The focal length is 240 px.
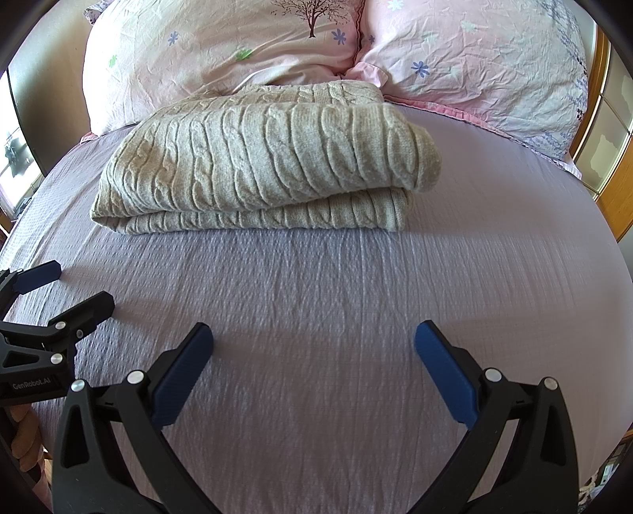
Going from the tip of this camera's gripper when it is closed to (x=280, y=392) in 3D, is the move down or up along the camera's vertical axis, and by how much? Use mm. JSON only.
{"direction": "down", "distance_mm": 34}

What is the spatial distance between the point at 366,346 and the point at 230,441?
95 mm

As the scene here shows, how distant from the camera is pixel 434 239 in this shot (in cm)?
16.7

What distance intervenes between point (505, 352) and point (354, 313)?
11.2 centimetres

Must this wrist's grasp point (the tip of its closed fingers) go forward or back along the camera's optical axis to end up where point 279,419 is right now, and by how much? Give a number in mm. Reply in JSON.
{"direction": "back", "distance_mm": 23}

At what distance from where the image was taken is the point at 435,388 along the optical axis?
11.1 centimetres

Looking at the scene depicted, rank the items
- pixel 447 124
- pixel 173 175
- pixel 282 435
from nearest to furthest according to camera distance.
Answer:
1. pixel 282 435
2. pixel 173 175
3. pixel 447 124

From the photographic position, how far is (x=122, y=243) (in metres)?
0.166

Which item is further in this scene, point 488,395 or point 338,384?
point 338,384

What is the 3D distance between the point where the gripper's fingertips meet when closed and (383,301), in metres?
0.042

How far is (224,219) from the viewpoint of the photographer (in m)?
0.162

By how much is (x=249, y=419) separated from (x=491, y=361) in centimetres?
15.0

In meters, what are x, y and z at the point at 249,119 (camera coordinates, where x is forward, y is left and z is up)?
(0.115, 0.038, 0.078)

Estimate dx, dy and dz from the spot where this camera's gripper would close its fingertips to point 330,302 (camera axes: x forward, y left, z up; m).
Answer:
(0.013, -0.006, 0.011)

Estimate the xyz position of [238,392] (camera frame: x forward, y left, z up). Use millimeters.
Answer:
(113, 43, -73)

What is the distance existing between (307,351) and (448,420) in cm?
9.4

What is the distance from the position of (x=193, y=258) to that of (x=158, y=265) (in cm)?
3.2

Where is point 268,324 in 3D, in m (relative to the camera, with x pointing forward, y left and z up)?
(0.134, 0.028, -0.038)

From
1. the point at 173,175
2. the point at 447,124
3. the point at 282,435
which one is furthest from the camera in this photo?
the point at 447,124

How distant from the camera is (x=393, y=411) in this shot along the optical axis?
0.351 ft

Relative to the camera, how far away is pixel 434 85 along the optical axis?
273mm

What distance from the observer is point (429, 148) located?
0.107 meters

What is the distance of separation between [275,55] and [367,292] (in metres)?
0.332

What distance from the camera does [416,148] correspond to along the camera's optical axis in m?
0.107

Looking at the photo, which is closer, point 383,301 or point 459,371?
point 459,371

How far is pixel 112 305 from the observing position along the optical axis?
0.129 m
